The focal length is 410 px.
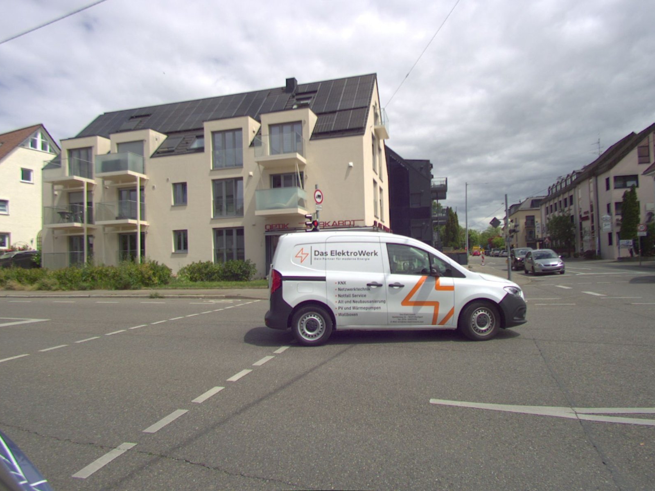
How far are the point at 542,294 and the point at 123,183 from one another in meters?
23.6

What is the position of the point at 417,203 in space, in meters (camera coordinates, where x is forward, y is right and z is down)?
(37.92, 8.36, -3.84)

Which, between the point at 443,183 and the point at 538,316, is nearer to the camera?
the point at 538,316

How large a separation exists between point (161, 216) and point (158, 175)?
95.7 inches

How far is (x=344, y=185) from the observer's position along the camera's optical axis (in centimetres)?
2149

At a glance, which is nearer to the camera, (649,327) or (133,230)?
(649,327)

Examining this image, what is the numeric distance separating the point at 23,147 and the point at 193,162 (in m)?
28.5

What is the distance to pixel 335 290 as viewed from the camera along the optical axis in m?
6.38

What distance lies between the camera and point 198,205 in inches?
936

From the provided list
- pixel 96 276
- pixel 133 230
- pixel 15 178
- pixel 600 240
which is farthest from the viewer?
pixel 600 240

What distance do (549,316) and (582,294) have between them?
16.1ft

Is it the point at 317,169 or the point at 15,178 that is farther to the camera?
the point at 15,178

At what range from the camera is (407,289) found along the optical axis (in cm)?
635

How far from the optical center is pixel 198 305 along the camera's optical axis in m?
13.4

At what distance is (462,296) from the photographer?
6.67 m

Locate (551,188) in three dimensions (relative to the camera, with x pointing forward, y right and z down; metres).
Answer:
(68.51, 37.70, -9.28)

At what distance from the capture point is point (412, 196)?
38.2 m

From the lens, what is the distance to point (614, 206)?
44482 mm

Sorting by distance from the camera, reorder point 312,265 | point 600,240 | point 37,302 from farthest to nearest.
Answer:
point 600,240 > point 37,302 > point 312,265

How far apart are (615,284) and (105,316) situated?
16.6m

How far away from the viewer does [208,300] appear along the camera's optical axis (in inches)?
600

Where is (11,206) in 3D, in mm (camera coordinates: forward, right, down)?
(35994, -27735, -3380)

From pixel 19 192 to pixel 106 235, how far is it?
18.3m
